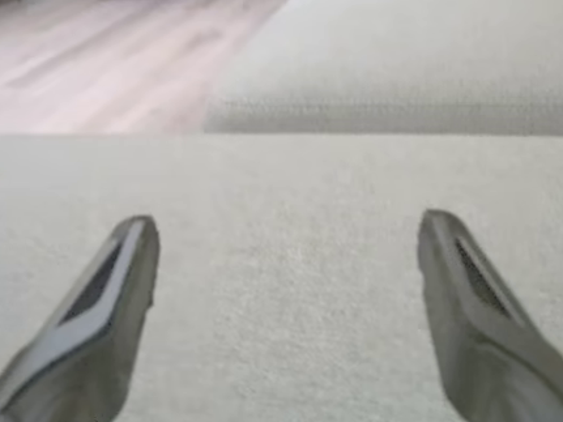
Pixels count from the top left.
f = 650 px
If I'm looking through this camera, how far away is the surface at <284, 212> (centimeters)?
Close to 35.4 cm.
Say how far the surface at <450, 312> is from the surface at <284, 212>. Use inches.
roughly 10.5 in
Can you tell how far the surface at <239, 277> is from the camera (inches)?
Somewhere near 12.0 in.
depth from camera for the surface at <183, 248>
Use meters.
0.328 m.
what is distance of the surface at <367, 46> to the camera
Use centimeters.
About 68.8 cm.
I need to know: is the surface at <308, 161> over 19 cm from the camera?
yes
